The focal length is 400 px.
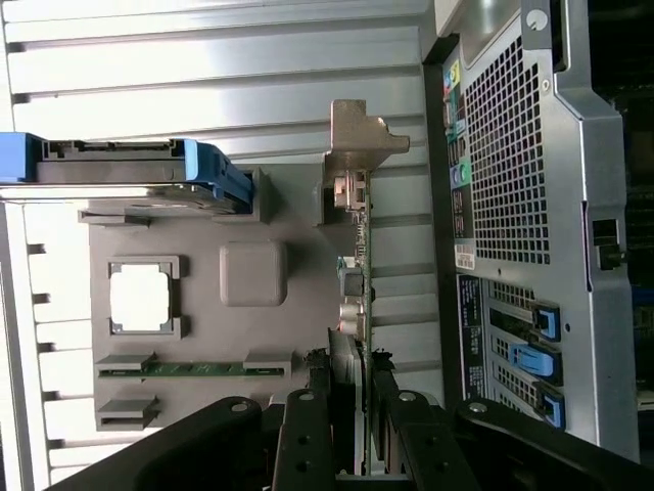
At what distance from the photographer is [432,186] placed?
0.31 meters

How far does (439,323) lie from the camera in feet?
1.02

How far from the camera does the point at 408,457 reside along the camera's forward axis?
0.258 feet

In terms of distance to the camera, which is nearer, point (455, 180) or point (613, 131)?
point (613, 131)

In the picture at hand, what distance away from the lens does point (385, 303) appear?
1.068 feet

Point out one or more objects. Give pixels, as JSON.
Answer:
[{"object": "thin green board", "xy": [358, 268]}]

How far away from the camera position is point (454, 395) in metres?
0.31

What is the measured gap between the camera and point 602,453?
3.19 inches

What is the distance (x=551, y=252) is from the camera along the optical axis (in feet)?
0.59

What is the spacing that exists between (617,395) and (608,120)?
0.354ft

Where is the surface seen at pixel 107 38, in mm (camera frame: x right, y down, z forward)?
(-175, -170, 318)

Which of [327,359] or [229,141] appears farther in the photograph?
[229,141]

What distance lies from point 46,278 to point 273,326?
7.39 inches

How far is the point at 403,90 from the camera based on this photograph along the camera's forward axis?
1.047 ft

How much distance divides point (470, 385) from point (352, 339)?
0.650 ft

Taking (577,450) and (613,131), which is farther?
(613,131)

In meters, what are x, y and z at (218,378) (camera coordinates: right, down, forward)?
(-0.078, 0.093, 0.291)

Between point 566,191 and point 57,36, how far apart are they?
1.242 ft
